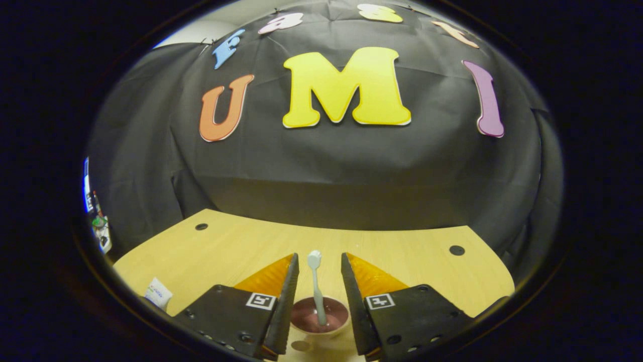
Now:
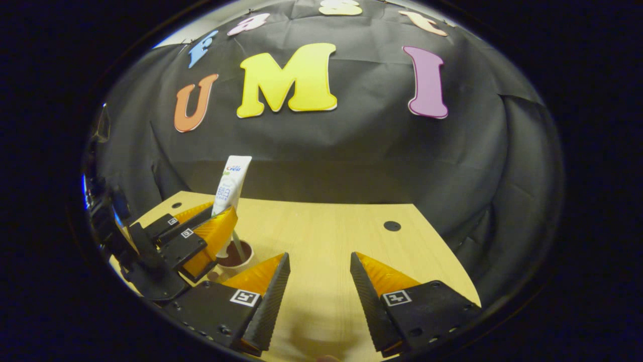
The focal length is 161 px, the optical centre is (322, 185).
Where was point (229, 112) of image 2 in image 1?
[272, 121]
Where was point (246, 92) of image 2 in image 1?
[295, 97]
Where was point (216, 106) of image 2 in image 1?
[254, 113]
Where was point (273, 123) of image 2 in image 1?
[331, 137]
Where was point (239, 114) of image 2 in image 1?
[286, 124]
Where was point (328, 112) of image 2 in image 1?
[400, 127]
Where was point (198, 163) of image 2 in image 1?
[229, 179]
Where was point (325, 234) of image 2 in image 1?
[401, 269]
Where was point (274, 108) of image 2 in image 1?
[334, 119]
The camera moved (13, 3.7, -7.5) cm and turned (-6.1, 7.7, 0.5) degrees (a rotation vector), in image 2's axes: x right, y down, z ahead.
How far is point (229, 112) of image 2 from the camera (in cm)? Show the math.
In image 1: (272, 121)
Lens distortion: too large to triangulate
Depth by eye: about 45.2 cm
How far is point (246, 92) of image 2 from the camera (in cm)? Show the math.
In image 1: (295, 97)
Lens distortion: too large to triangulate
Depth by eye: about 42.1 cm
